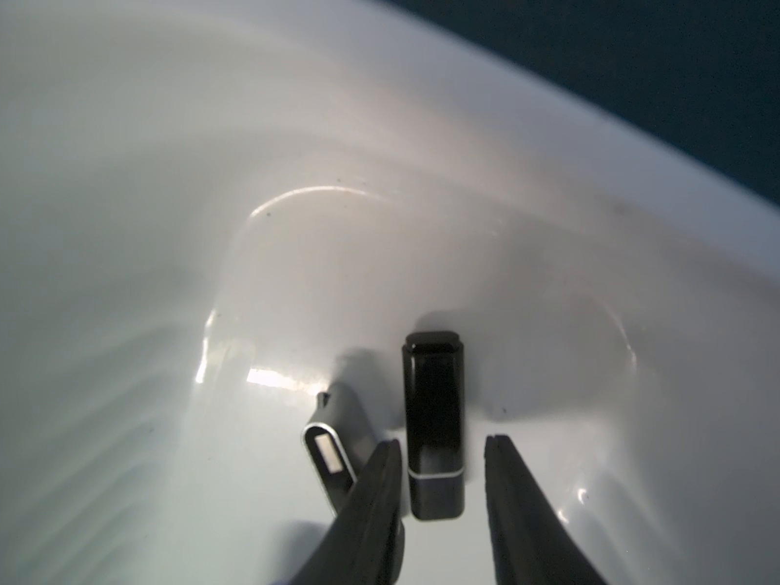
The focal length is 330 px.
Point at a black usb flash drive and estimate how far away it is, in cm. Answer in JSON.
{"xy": [434, 405], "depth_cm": 8.7}
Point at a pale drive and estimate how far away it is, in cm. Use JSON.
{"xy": [331, 445], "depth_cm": 8.5}
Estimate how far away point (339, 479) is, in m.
0.087
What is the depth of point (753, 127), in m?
0.096
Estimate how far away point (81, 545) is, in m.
0.095
